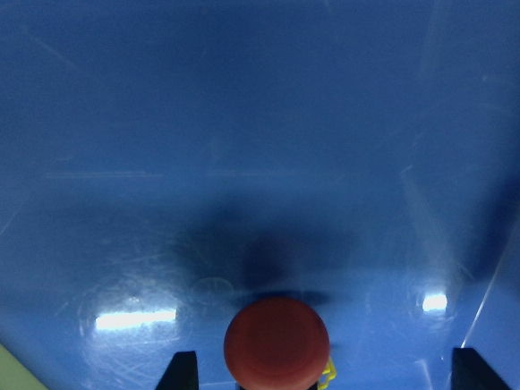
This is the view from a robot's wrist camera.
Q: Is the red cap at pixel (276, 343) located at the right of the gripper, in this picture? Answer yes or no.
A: no
